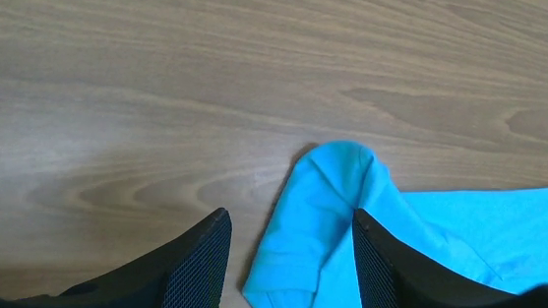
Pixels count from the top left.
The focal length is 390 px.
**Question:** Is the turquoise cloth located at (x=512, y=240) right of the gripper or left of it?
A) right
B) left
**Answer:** A)

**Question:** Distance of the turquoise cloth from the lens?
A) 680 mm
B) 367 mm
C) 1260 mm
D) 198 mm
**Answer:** B)

